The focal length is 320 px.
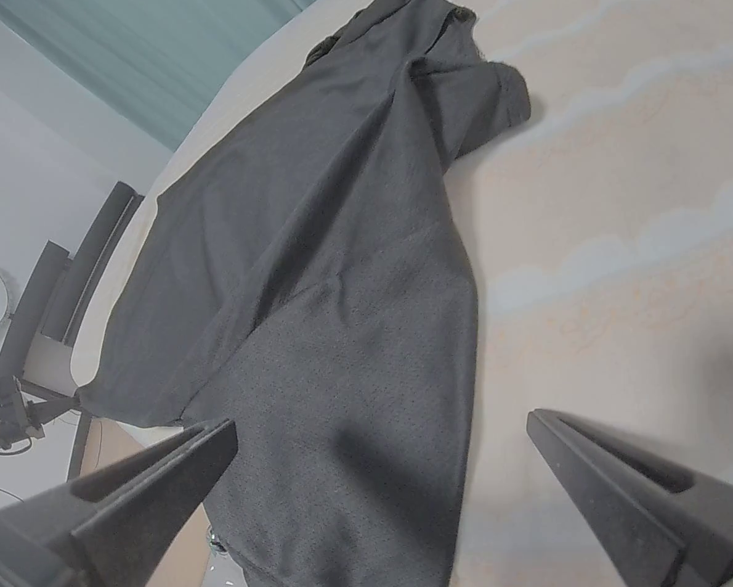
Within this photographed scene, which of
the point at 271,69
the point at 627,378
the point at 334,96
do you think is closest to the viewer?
the point at 627,378

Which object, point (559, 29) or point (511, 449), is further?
point (559, 29)

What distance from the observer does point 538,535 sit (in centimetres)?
7.2

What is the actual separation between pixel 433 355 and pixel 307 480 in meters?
0.070

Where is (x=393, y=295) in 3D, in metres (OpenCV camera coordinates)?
(0.011, 0.001, 0.130)

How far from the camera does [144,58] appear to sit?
1508mm

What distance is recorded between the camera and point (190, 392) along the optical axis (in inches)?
8.21

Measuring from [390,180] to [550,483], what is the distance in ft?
0.485

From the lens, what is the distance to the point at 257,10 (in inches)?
49.73

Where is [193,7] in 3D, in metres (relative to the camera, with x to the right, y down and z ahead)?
(-0.982, -1.553, 1.219)

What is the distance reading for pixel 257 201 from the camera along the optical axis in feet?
0.863

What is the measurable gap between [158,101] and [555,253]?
275.1 cm

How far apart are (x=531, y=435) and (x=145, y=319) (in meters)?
0.406

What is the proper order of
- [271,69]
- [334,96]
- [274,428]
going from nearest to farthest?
[274,428] → [334,96] → [271,69]

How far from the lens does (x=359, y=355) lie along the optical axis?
0.127 m

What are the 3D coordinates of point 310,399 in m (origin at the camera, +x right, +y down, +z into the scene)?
(-0.024, 0.045, 0.132)

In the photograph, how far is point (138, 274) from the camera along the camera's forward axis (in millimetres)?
444

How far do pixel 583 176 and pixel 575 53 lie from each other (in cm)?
9.1

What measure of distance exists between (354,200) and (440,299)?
8.7cm

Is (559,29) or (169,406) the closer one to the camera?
(559,29)

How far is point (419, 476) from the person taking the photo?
9.6cm

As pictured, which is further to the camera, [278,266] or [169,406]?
[169,406]

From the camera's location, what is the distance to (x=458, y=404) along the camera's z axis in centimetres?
10.0
